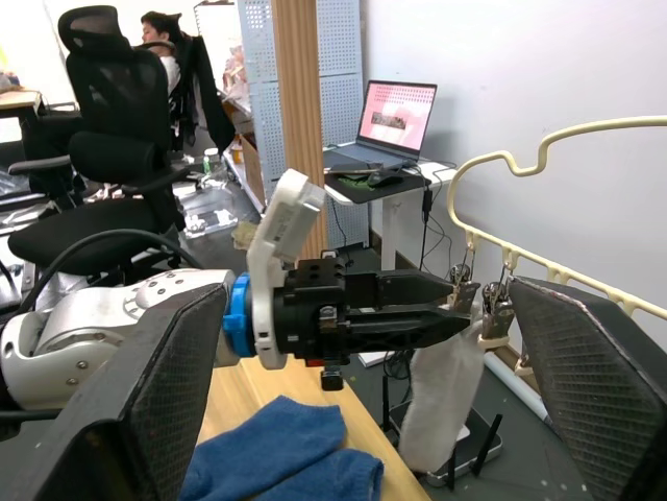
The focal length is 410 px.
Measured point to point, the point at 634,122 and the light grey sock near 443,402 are 199 millimeters apart.
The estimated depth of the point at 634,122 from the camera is 170 millimeters.
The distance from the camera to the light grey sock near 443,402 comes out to 278 millimeters.
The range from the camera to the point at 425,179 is 1201 millimeters.
